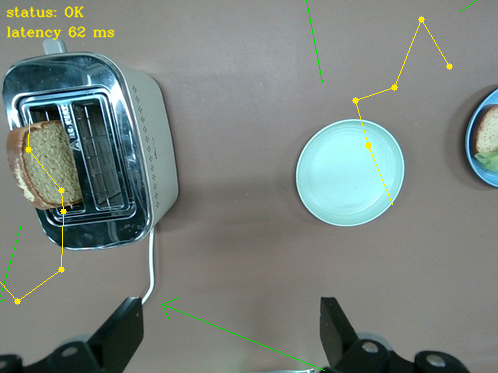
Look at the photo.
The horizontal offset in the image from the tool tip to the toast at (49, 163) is 23 cm to the left.
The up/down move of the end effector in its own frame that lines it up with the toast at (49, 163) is 8 cm up.
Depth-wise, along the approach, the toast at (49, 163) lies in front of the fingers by 21 cm.
